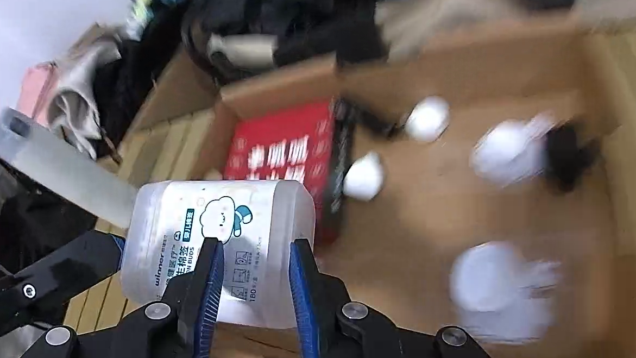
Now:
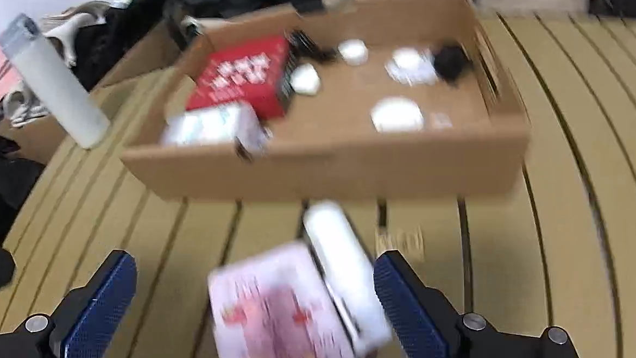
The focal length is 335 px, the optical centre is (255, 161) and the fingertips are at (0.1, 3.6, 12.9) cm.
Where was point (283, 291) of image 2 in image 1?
out of view
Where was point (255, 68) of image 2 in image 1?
[295, 161]
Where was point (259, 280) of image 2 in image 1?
out of view
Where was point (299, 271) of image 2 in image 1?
out of view
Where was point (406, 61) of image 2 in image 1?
[500, 145]
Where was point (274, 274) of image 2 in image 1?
out of view
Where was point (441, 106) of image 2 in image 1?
[547, 229]
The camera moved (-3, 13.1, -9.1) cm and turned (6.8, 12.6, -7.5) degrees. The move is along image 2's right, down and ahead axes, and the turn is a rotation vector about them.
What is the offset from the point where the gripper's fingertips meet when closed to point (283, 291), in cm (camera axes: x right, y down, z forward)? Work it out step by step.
Same point in image 1: out of view, so can't triangulate
Depth ~ 19.6 cm
Right of the camera ~ 1.7 cm
Down from the camera ~ 8.0 cm
Offset = (right, down, depth) - fingertips = (1.7, 8.0, 19.6) - (0.1, 3.6, 12.9) = (1.6, 4.4, 6.7) cm
Between the fingers? no
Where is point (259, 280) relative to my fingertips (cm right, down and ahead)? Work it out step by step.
Same point in image 1: out of view, so can't triangulate
Depth ~ 20.6 cm
Right of the camera ~ 0.3 cm
Down from the camera ~ 7.6 cm
Offset = (right, down, depth) - fingertips = (0.3, 7.6, 20.6) - (0.1, 3.6, 12.9) = (0.2, 4.0, 7.7) cm
Between the fingers? no
